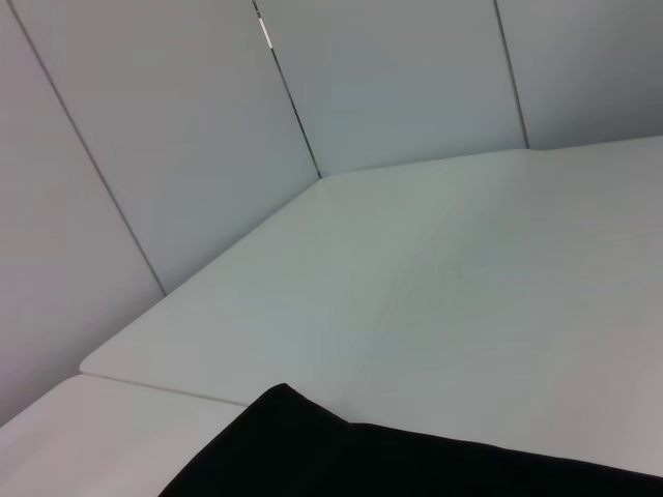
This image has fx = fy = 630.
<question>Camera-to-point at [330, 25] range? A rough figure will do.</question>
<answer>Approximately 101 cm.</answer>
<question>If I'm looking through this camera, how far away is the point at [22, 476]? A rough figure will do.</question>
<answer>64 cm.</answer>
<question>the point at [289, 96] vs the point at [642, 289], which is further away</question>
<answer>The point at [289, 96], it's more distant.</answer>
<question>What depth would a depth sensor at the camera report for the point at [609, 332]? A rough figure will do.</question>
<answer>About 51 cm from the camera.</answer>
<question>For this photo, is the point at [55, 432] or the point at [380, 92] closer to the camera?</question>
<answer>Going with the point at [55, 432].</answer>
